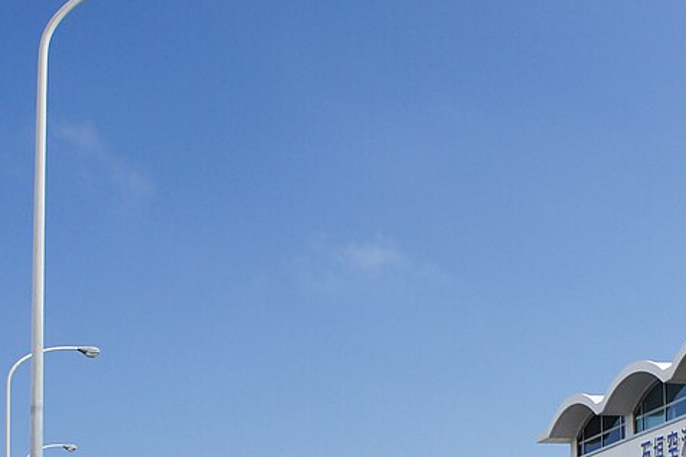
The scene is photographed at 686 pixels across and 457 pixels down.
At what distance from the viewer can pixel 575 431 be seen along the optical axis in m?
48.3

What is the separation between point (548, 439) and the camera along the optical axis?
163 feet

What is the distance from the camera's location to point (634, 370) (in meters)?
40.9

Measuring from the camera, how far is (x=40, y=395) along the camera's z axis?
65.3 ft
